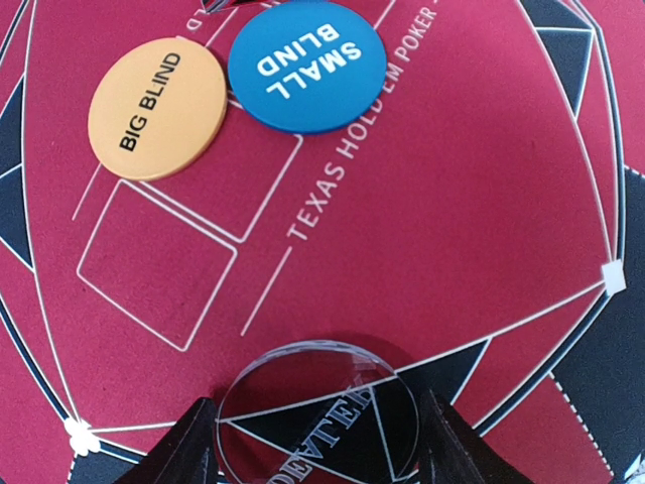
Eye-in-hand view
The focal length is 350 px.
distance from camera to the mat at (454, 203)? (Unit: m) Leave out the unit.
0.097

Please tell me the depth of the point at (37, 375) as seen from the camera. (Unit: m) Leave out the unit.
0.093

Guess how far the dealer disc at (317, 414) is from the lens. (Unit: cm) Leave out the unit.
9.1

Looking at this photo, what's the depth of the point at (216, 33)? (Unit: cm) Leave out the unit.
9.9

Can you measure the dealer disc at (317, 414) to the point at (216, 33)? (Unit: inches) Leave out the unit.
4.9

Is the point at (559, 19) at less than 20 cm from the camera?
yes

